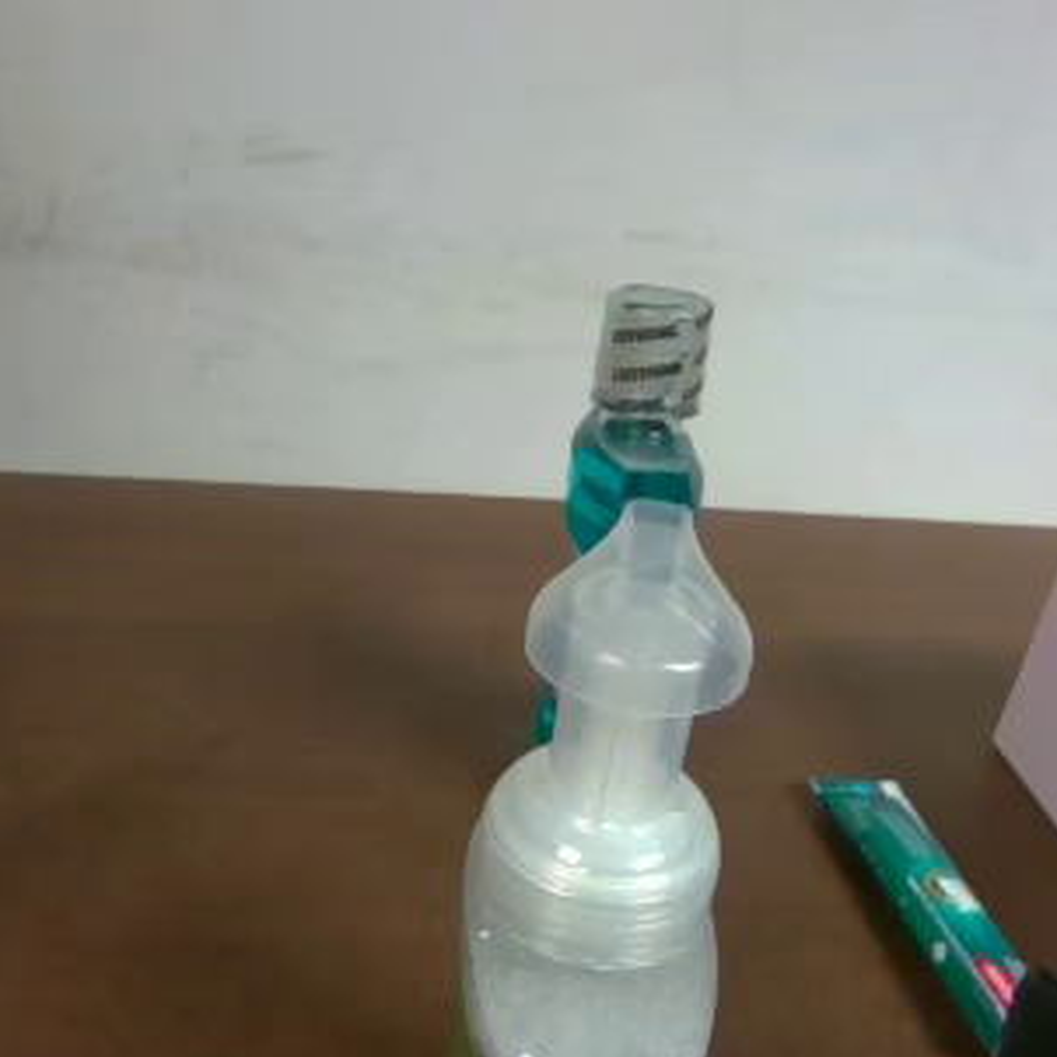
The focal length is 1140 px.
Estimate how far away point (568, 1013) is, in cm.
18.7
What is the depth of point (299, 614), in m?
0.503
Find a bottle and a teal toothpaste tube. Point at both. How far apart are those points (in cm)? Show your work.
Bottle: pixel (589, 943), depth ≈ 18.7 cm
Teal toothpaste tube: pixel (946, 922), depth ≈ 34.4 cm
Gap across the image ≈ 13.0 cm
Depth gap = 34.4 - 18.7 = 15.7 cm
Distance = √(gap across the image² + depth gap²) = √(13.0² + 15.7²) = 20.4 cm
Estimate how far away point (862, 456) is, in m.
0.639
